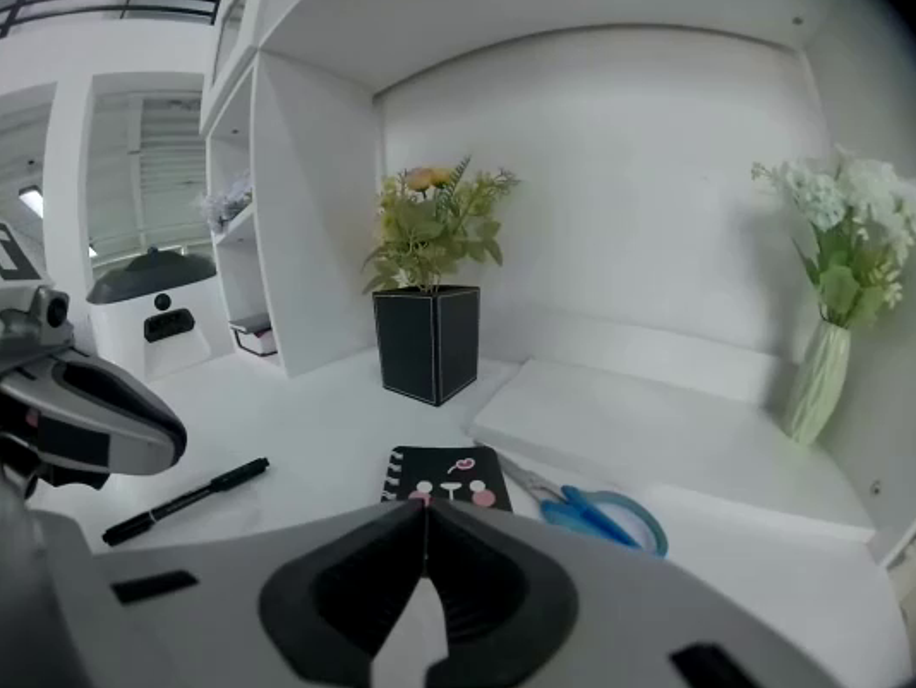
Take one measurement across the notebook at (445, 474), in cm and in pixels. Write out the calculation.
True size ≈ 8.1 cm
Endpoints: (386, 470), (502, 478)
Size in the image = sqrt((502 - 386)^2 + (478 - 470)^2) = 116 px
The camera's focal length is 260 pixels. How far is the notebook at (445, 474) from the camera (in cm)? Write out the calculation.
Depth = focal length * true size / size in the image = 260 * 8.1 / 116 = 18.2 cm
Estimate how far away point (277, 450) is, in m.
0.212
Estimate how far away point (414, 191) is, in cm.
30.2
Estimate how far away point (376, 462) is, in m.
0.199
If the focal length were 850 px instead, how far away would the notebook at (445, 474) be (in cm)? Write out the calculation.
Depth = focal length * true size / size in the image = 850 * 8.1 / 116 = 59.4 cm
